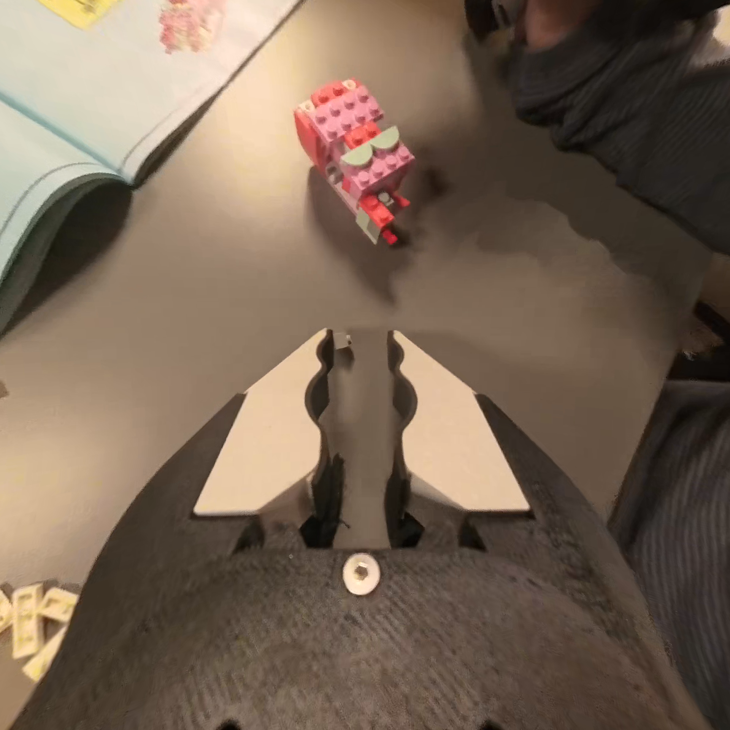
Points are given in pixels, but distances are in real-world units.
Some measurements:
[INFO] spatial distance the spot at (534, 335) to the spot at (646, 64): 0.146 meters
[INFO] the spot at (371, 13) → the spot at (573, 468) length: 0.303 meters
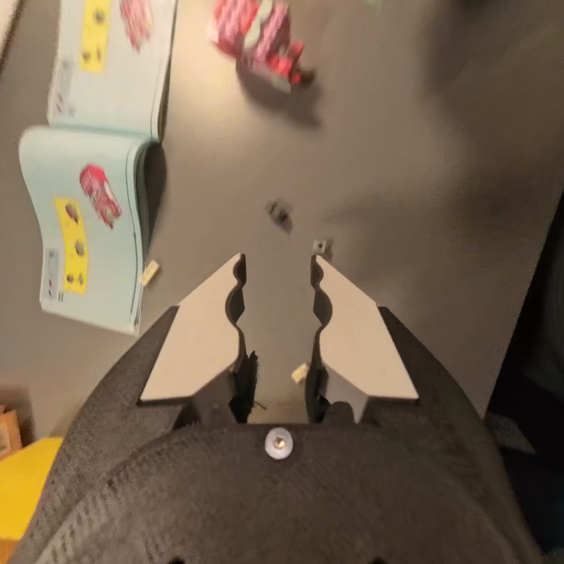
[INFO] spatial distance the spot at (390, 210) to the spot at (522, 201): 0.084 meters
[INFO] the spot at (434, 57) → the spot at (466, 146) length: 0.067 meters
